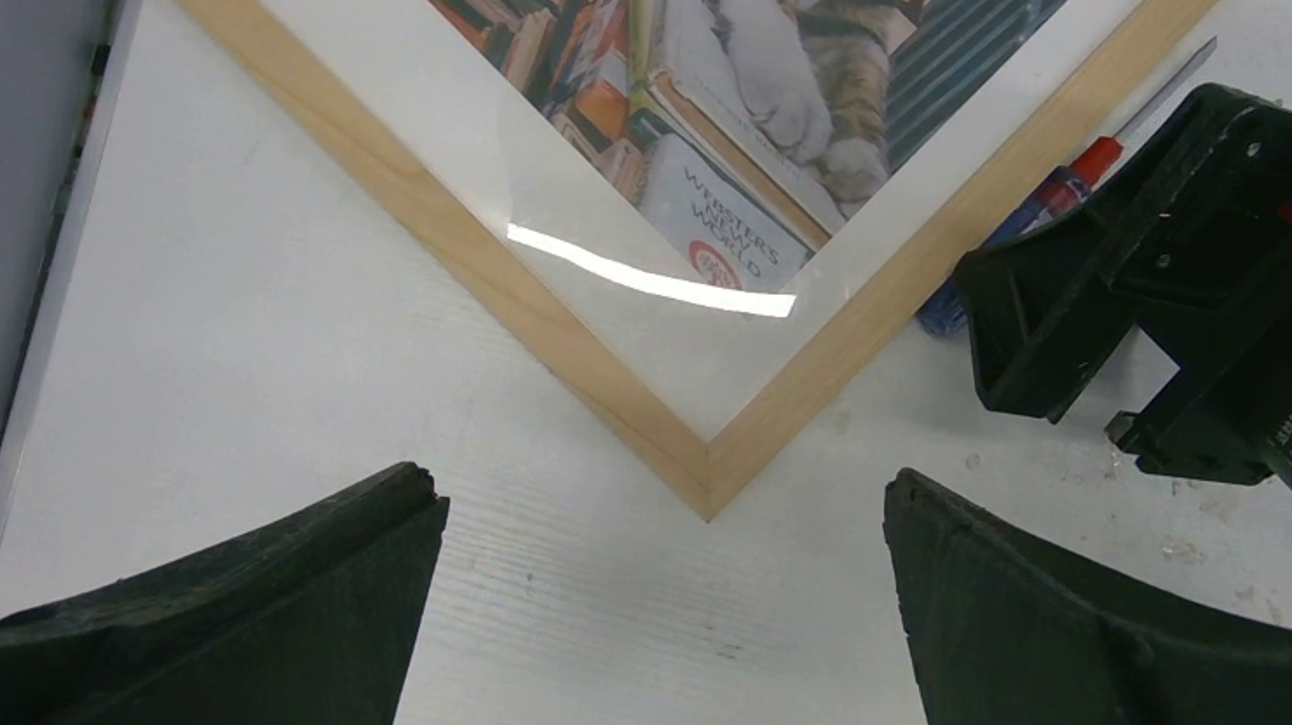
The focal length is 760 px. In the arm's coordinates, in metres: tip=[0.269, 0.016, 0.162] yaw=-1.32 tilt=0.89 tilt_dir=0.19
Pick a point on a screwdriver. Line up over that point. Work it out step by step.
Screwdriver: pixel (935, 319)
Where the gripper would land: (642, 436)
Error right in the picture ~ 0.119 m
Error up in the picture ~ 0.048 m
Picture right, in the arm's axes = (cos(yaw), sin(yaw)) = (cos(-1.32), sin(-1.32)) = (0.248, -0.969)
Picture up, in the arm's axes = (-sin(yaw), cos(yaw)) = (0.969, 0.248)
Move = error right * picture right + error up * picture up = 0.119 * (0.248, -0.969) + 0.048 * (0.969, 0.248) = (0.076, -0.103) m
New position = tip + move = (0.269, 0.016) + (0.076, -0.103) = (0.345, -0.087) m
Distance to move = sqrt(0.076**2 + (-0.103)**2) = 0.128 m
Lined up before the move (within 0.02 m)? 0.128 >= 0.02, so no
